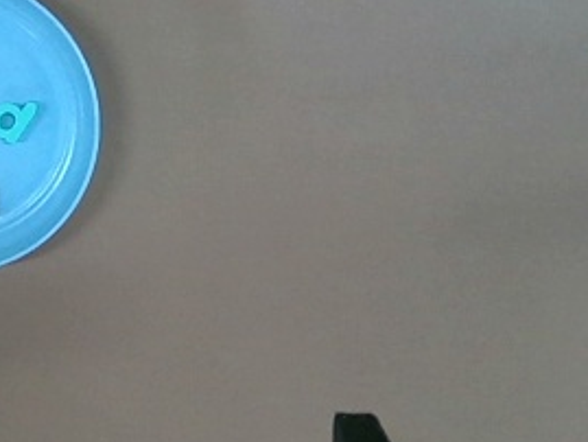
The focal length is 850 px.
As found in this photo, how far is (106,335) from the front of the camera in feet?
1.938

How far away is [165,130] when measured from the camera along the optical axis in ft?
1.852

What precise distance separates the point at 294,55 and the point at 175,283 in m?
0.175

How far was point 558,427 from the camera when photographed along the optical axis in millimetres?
665

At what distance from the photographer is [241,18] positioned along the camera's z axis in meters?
0.557

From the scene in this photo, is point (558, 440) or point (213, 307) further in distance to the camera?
point (558, 440)

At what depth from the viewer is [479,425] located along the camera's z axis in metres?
0.654

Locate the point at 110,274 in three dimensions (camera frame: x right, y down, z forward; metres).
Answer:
(-0.127, 0.037, 0.581)

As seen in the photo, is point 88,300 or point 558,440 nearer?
point 88,300

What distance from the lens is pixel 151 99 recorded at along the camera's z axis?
0.558 meters

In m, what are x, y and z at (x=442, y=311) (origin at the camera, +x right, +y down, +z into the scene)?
(0.100, 0.061, 0.629)

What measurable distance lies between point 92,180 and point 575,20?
343mm

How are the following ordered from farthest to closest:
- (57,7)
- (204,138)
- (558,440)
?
(558,440) > (204,138) > (57,7)

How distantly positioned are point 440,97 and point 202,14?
0.561ft

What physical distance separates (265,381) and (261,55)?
22.8cm

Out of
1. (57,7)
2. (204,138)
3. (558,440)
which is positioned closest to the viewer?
(57,7)

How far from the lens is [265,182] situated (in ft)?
1.921

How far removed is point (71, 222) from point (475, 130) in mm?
282

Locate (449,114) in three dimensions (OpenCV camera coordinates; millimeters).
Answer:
(103, -73, 597)

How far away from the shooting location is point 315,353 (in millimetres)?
620

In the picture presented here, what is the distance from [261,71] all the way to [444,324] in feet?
0.723

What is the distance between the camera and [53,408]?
1.956 ft
